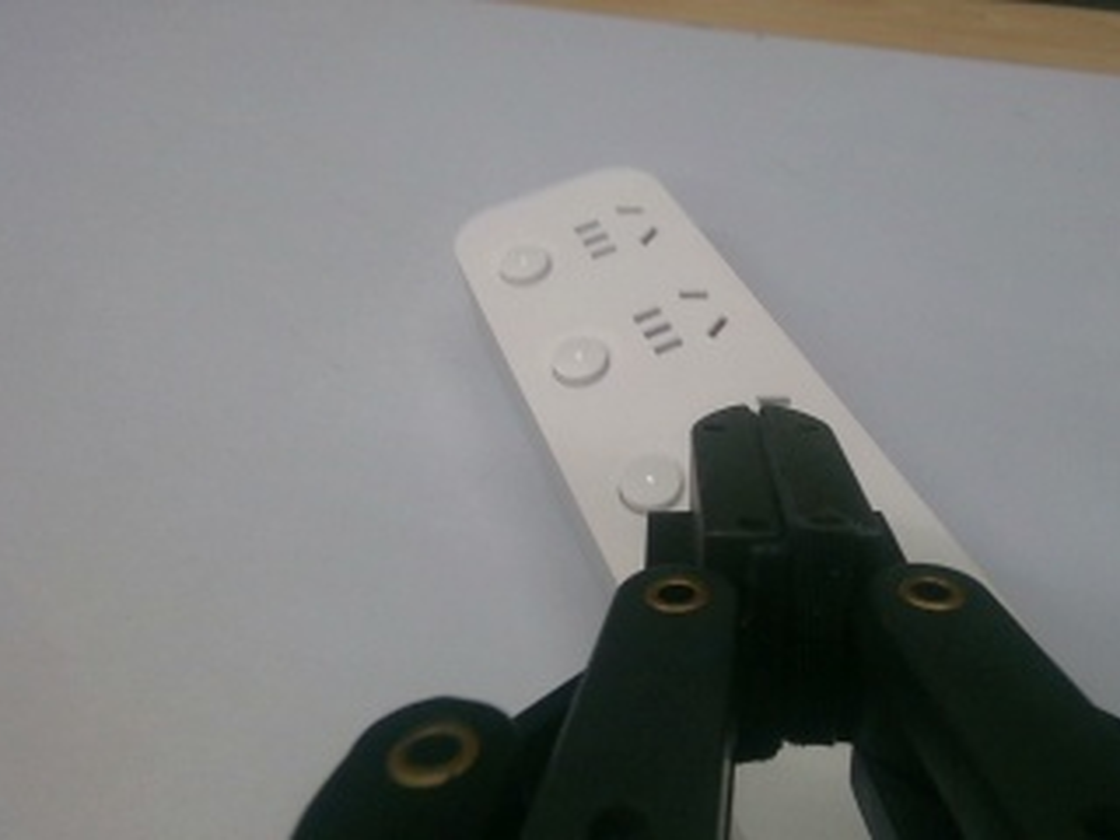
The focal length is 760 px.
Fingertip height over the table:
86 mm
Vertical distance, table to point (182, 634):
0 mm
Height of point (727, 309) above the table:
32 mm
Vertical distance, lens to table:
181 mm
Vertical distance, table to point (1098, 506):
0 mm
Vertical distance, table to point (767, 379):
32 mm
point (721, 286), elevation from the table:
32 mm
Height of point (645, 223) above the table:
32 mm
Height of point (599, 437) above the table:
31 mm
